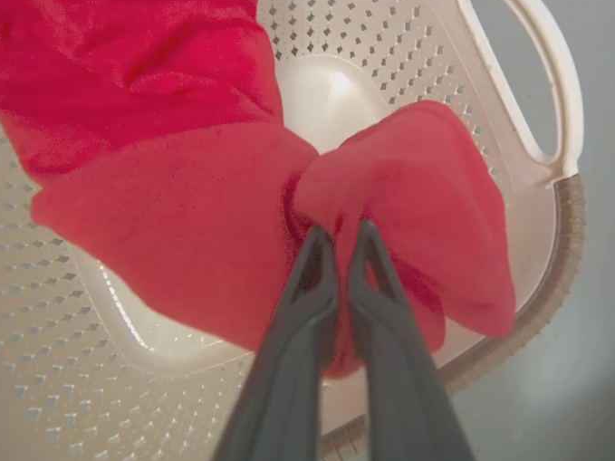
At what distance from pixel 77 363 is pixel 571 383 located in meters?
0.36

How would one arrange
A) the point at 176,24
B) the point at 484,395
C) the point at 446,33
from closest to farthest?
the point at 176,24
the point at 446,33
the point at 484,395

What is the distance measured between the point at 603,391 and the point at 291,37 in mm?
378

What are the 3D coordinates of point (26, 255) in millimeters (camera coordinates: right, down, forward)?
(-149, 13, 253)

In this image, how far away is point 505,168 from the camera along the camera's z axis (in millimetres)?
262

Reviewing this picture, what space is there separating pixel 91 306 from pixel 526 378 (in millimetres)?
327

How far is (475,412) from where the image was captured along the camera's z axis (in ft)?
1.19

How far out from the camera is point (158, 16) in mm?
198

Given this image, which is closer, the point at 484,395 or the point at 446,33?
the point at 446,33

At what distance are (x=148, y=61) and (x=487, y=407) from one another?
1.144 ft

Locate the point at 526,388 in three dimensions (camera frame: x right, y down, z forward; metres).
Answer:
(0.181, 0.131, 0.360)

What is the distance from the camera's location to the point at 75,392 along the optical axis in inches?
9.39

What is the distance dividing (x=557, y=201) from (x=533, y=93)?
0.529 feet

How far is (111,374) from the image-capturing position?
268 millimetres

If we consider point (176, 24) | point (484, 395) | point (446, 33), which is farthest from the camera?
point (484, 395)

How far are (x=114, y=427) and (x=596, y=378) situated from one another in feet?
1.18

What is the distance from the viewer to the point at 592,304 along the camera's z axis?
0.35 metres

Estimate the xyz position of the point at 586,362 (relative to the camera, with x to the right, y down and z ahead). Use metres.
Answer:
(0.233, 0.112, 0.357)

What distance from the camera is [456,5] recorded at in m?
0.24

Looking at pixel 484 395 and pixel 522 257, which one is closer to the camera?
pixel 522 257

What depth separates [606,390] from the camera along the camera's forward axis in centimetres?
35.8

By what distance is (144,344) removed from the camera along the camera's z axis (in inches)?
12.10

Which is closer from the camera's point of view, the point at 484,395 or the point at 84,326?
the point at 84,326
